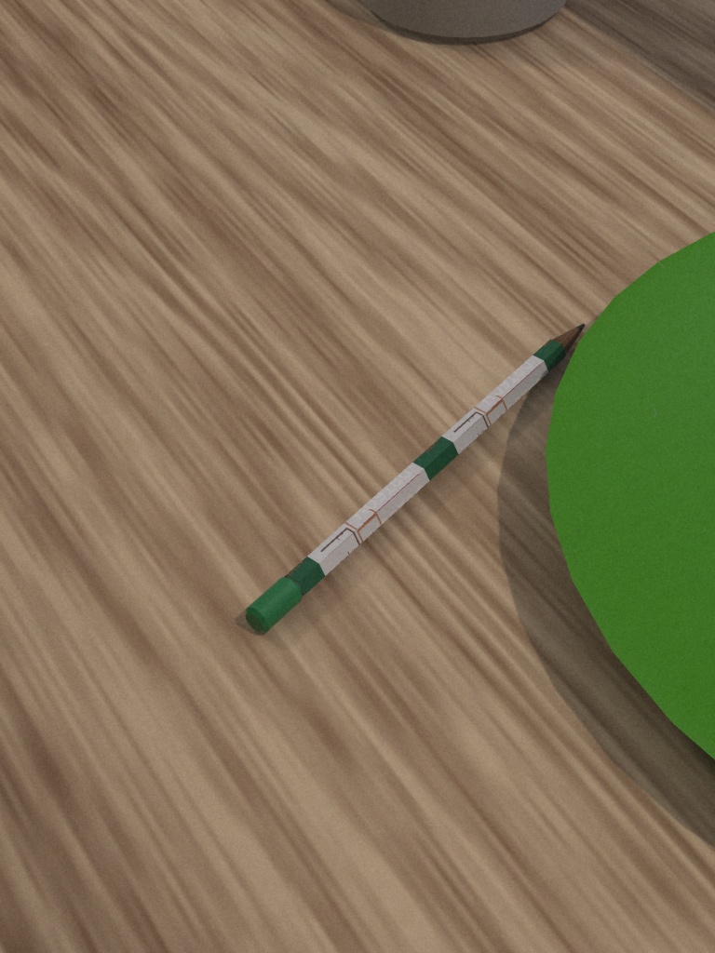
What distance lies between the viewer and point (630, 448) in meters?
0.375

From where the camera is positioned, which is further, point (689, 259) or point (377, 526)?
point (689, 259)

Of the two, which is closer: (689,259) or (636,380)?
(636,380)

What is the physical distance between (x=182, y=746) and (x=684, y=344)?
0.556 ft

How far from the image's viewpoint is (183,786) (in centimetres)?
32.5

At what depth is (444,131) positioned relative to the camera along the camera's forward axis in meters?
0.501

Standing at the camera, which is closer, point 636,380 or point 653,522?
point 653,522

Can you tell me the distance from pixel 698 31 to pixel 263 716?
0.326 m

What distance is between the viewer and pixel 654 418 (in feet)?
1.262

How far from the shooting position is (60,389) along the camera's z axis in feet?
1.359

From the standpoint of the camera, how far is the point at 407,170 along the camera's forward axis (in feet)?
1.593

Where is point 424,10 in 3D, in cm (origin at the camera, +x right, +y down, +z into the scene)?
(2.3, -16.0, 53.2)

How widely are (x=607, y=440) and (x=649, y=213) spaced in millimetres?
120

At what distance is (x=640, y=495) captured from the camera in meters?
0.365

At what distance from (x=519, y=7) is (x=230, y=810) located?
1.061ft

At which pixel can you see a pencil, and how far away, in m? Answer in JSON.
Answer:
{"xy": [404, 486], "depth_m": 0.377}

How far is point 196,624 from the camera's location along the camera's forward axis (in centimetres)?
35.6

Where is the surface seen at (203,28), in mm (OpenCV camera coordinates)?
(-55, -160, 550)
